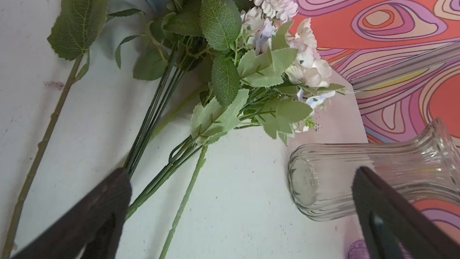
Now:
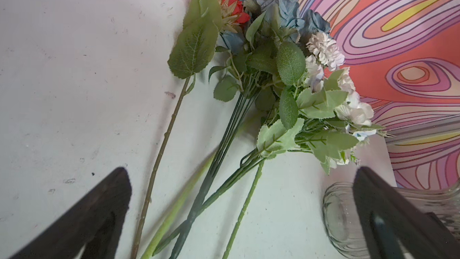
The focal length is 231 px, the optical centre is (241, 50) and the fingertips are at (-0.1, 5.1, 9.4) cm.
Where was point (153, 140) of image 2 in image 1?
[22, 155]
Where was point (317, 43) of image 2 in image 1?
out of view
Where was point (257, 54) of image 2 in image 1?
[182, 14]
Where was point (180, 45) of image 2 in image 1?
[65, 13]
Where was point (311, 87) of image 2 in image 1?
[257, 48]
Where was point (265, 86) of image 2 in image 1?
[198, 54]
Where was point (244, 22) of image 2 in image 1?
out of view
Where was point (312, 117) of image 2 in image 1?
[258, 86]
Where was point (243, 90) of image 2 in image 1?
[168, 63]
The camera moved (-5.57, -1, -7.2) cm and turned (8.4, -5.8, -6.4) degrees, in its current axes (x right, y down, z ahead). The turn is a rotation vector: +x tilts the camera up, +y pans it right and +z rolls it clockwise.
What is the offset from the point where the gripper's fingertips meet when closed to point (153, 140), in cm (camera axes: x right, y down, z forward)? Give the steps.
Same point in image 1: (22, 155)
Lens distortion: small
Corrected for the turn = (22, 155) rotated by (-8.4, 5.8, 6.4) degrees = (38, 163)
Shift in x = 38 - 153 = -115 px
Pixels from centre = 38 - 241 = -203 px
Depth = (focal length * move right - pixels from centre * move ahead) / shift = (231 * (-5.57) - (-203) * (-7.2)) / (-115) = (-1286.67 - 1461.6) / (-115) = -2748.27 / (-115) = 23.9 cm
Right of the camera ~ -9.2 cm
Down from the camera ~ 8.7 cm
Offset = (right, down, depth) - fingertips = (-9.2, 8.7, 23.9) - (-0.1, 5.1, 9.4) = (-9.1, 3.6, 14.5) cm
Between the fingers? no
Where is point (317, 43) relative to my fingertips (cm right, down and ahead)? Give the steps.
Same point in image 1: out of view, so can't triangulate
Estimated depth ~ 31.2 cm
Right of the camera ~ 10.2 cm
Down from the camera ~ -0.8 cm
Offset = (right, down, depth) - fingertips = (10.2, -0.8, 31.2) - (-0.1, 5.1, 9.4) = (10.3, -5.9, 21.8) cm
Between the fingers? no
